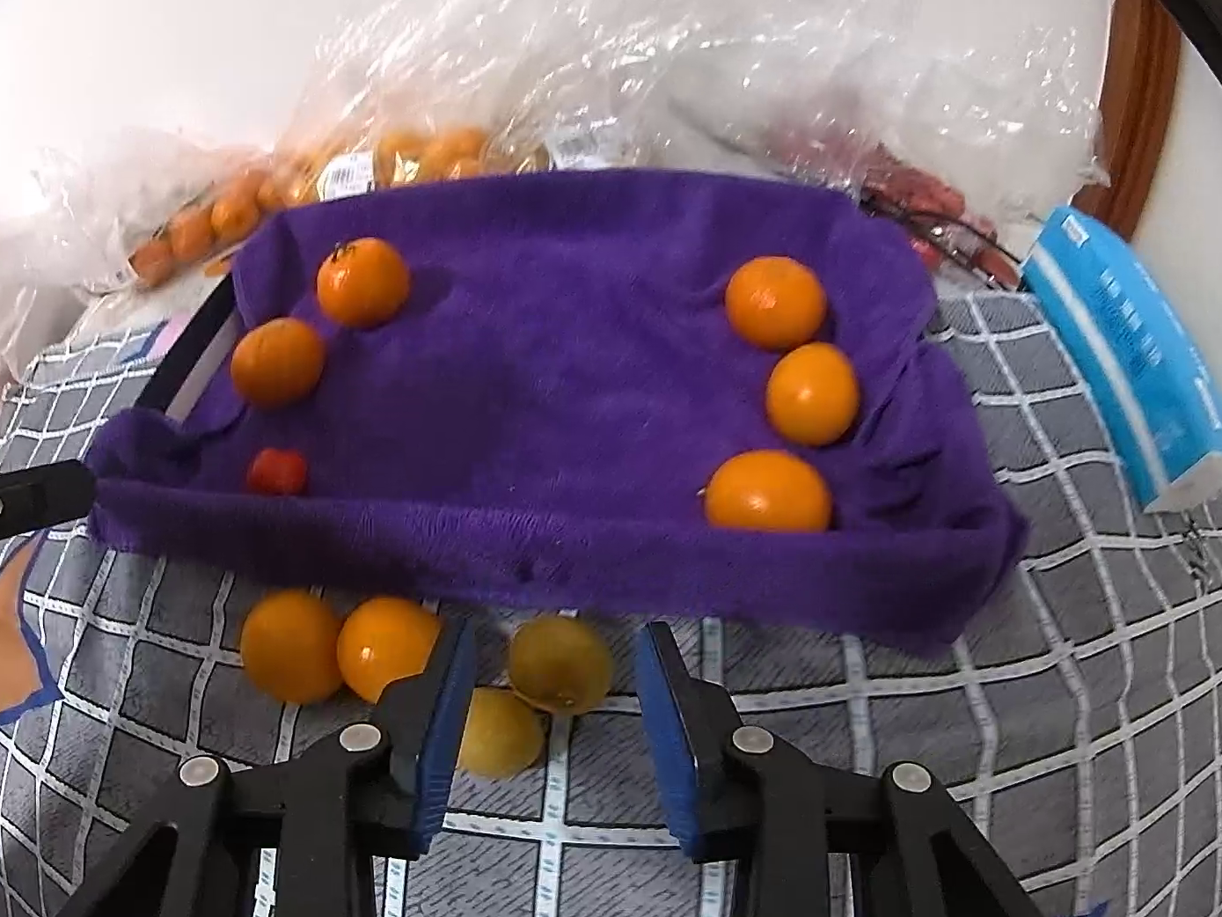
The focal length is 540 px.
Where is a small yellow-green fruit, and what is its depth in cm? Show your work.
Position in the image: (561, 661)
Endpoints: (507, 657), (613, 674)
Apparent size = sqrt((613 - 507)^2 + (674 - 657)^2) = 107 px
Physical size ≈ 2.8 cm
Distance from the camera = focal length * physical size / apparent size = 540 * 2.8 / 107 = 14.1 cm
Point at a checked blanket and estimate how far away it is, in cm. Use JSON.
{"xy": [718, 876], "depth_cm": 11.0}
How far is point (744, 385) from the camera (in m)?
0.19
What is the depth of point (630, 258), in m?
0.23
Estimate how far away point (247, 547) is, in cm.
15.8
